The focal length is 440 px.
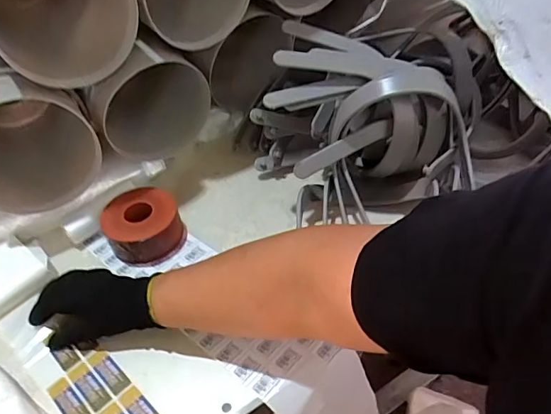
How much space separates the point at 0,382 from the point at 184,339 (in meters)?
0.191

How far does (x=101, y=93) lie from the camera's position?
0.590 metres

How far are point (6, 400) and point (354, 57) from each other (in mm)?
502

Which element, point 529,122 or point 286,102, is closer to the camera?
point 286,102

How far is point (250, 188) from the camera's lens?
0.664 metres

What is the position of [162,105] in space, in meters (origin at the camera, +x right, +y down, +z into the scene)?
(-0.166, -0.147, 0.654)

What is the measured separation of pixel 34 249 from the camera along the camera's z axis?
563 mm

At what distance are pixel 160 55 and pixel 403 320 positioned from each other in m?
0.470

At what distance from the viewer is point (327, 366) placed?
0.457 m

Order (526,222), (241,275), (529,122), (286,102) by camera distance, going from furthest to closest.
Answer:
(529,122), (286,102), (241,275), (526,222)

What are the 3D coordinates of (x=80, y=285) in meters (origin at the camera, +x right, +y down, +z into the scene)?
(-0.226, 0.091, 0.498)

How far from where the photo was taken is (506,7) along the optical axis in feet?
1.670

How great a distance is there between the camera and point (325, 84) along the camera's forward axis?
0.542 metres

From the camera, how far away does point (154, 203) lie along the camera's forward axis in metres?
0.581

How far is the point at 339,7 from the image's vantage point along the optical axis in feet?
2.166

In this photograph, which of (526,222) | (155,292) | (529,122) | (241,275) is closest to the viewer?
(526,222)

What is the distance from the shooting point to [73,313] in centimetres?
47.4

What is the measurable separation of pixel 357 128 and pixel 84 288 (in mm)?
373

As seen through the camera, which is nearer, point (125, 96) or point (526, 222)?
point (526, 222)

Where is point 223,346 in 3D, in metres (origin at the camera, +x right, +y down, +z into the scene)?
(-0.057, 0.152, 0.471)

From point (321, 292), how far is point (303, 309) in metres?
0.034

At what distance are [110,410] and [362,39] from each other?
551 mm

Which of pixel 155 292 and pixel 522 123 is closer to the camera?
pixel 155 292
